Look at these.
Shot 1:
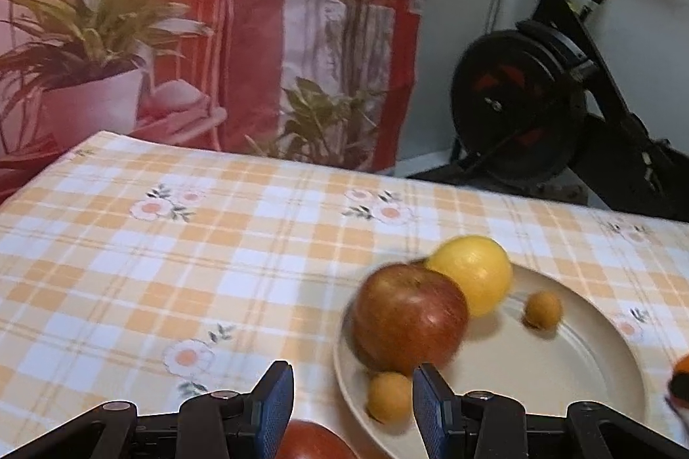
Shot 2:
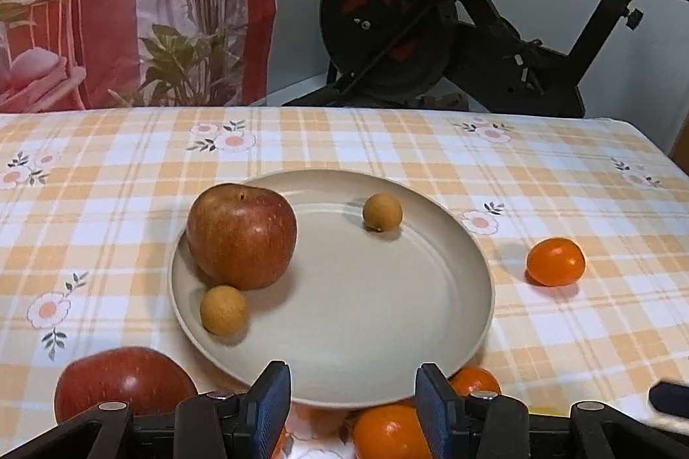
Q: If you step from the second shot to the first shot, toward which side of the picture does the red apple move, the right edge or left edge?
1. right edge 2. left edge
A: 1
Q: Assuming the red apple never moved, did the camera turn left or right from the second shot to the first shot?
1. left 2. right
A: 1
